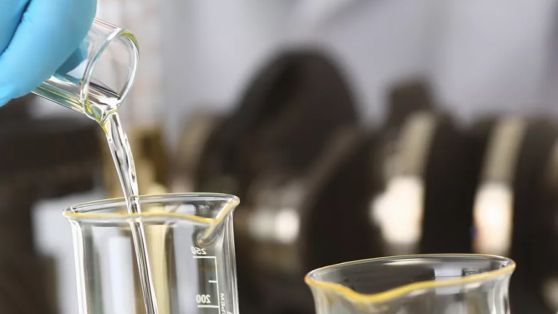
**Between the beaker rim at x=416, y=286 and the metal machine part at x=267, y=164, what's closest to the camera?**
The beaker rim

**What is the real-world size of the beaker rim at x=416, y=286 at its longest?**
7.7 centimetres

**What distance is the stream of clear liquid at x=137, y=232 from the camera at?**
58.5 centimetres

